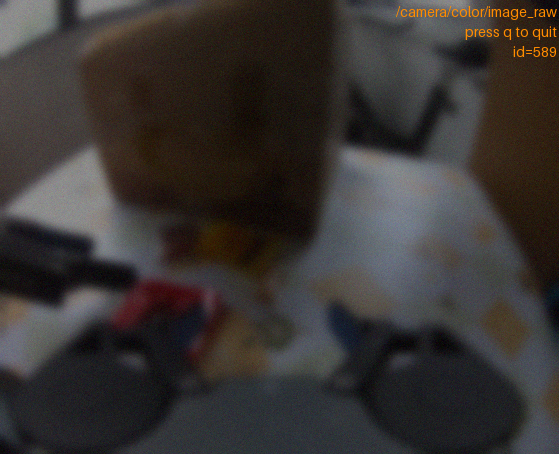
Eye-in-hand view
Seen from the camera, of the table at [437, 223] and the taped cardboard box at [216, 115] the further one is the table.
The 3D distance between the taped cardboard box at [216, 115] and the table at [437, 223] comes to twenty-seven centimetres.
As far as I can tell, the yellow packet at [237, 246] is twenty-three centimetres from the camera.
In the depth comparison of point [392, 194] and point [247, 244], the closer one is point [247, 244].
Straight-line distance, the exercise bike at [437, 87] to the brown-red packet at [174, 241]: ninety centimetres.
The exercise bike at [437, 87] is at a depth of sixty-one centimetres.
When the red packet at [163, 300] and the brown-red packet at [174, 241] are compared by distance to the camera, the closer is the red packet.
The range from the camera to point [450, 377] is five centimetres.
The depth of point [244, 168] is eighteen centimetres.
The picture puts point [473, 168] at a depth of forty-one centimetres.
